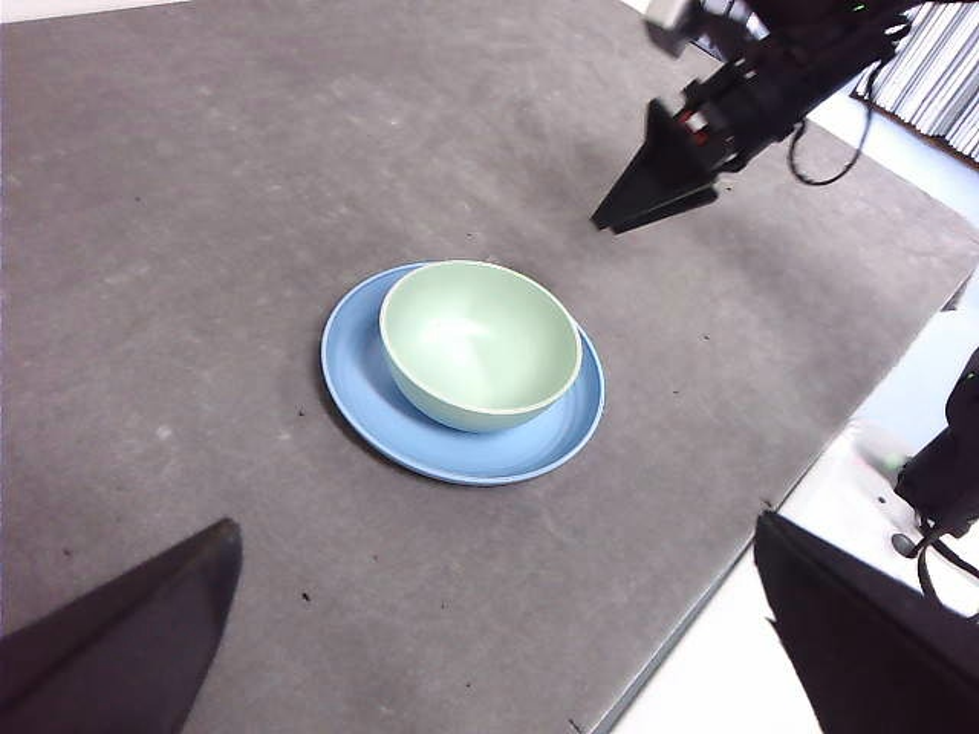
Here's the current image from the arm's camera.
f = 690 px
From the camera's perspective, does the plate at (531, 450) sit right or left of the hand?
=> right
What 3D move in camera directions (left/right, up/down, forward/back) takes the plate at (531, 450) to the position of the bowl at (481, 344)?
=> left: 1.4 inches; up: 2.9 inches; forward: 2.0 inches
